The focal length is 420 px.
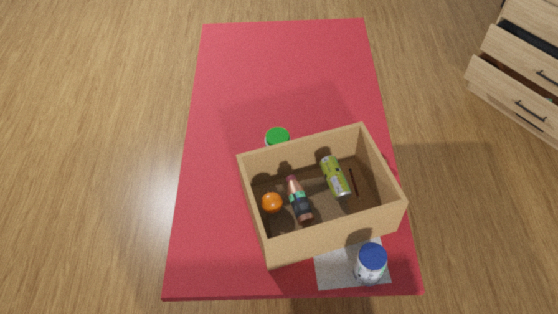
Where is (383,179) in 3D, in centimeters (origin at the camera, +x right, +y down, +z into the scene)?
(30.1, 6.3, 120.0)

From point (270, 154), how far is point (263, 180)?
0.134 m

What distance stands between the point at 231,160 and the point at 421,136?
1.250 metres

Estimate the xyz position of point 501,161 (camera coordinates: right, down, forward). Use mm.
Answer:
(1135, 24, 2140)

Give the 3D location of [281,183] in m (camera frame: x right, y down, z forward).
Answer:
(0.009, 0.086, 1.357)

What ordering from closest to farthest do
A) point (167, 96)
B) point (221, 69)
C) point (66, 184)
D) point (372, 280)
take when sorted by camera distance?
1. point (372, 280)
2. point (221, 69)
3. point (66, 184)
4. point (167, 96)

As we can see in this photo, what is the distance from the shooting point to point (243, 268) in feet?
3.912

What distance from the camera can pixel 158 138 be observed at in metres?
2.309

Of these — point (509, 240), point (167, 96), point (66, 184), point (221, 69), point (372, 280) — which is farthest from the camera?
point (167, 96)

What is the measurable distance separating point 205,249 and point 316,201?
35.5cm

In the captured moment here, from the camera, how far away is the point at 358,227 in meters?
1.141

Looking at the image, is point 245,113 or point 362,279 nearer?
point 362,279

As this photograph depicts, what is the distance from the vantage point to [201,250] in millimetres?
1231

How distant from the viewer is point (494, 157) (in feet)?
7.077

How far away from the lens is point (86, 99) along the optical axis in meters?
2.511

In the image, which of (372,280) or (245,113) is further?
(245,113)

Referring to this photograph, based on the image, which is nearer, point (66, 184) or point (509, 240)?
point (509, 240)

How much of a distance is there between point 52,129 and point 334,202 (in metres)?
1.880

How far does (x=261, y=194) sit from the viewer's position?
4.381 ft

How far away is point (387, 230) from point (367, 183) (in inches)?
7.09

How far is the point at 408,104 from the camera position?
2.398 metres

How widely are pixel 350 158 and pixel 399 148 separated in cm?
90.2

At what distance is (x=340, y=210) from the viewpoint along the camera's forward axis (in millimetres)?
1199
